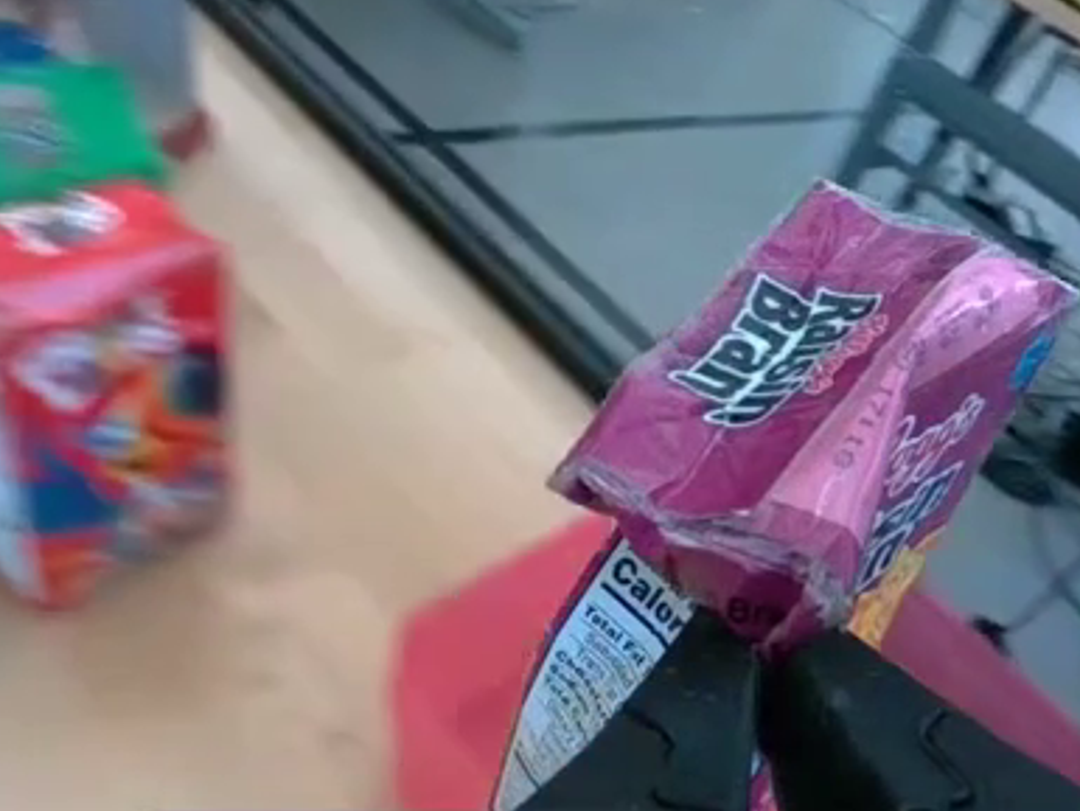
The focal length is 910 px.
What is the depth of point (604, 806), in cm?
5.9
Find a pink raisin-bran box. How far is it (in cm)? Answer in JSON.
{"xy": [789, 433], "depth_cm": 9.8}
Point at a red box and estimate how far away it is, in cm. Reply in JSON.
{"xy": [54, 301], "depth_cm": 22.8}
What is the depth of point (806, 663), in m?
0.09
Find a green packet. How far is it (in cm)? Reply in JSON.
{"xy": [23, 130], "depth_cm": 24.7}
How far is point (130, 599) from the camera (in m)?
0.31
